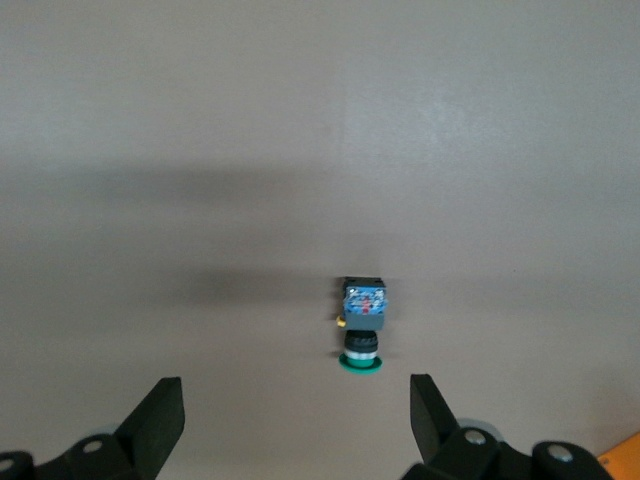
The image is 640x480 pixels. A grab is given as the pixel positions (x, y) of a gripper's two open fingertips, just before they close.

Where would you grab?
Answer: [[329, 298], [395, 300]]

